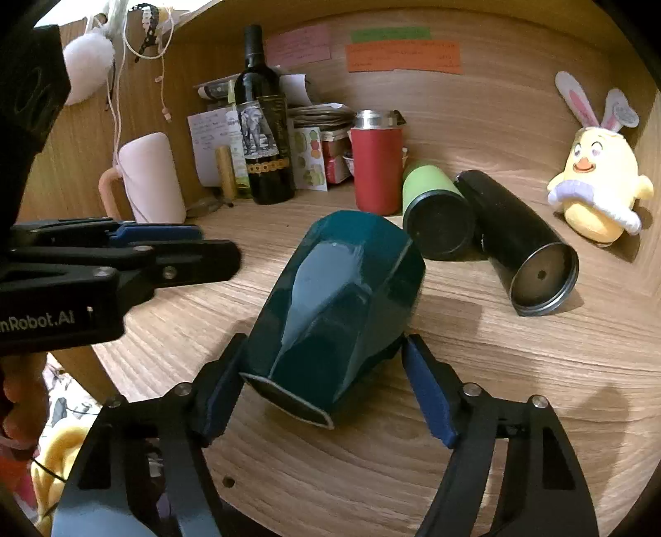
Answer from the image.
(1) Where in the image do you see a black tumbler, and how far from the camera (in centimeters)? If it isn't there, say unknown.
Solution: (520,248), 13.0 cm
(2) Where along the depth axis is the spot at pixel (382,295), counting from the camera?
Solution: Around 9.7 cm
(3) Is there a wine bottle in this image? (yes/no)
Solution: Yes
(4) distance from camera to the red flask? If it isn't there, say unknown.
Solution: Around 26.5 cm
